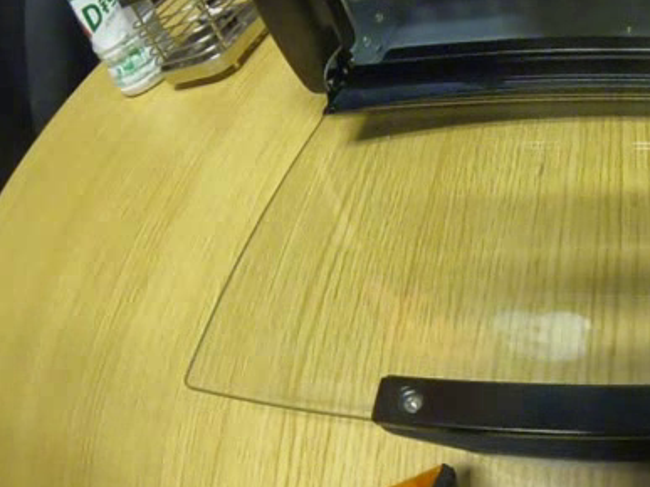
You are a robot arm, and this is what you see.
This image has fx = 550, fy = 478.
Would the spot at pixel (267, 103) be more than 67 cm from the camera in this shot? no
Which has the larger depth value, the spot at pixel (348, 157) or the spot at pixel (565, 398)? the spot at pixel (348, 157)
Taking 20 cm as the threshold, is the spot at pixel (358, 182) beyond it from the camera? yes
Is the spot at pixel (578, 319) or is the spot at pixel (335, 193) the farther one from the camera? the spot at pixel (335, 193)
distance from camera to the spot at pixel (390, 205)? 22.7 cm
